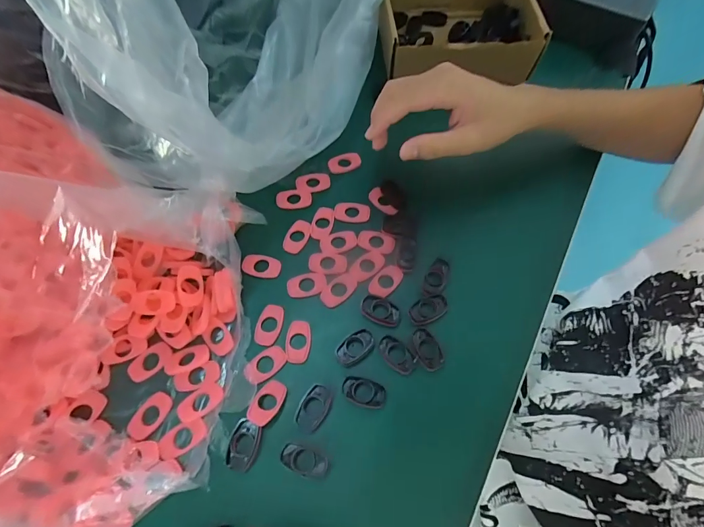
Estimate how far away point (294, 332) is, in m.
0.284
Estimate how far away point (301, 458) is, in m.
0.247
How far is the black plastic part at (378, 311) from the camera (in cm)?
29.6
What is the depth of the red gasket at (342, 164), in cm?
36.8
